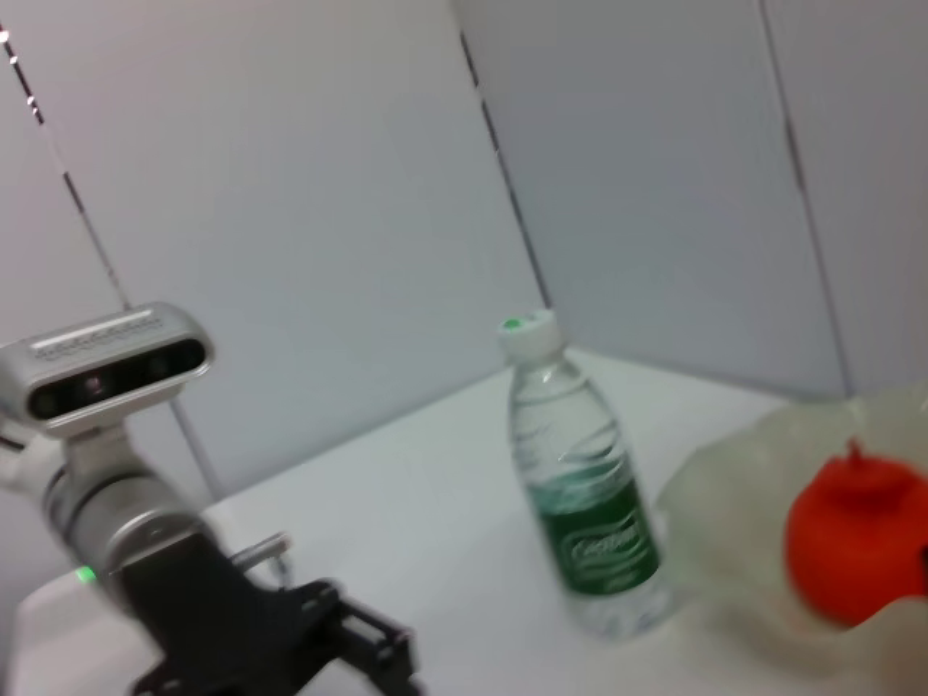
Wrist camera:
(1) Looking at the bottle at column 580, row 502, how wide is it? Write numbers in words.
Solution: six centimetres
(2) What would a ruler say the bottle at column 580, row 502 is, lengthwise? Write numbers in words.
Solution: eighteen centimetres
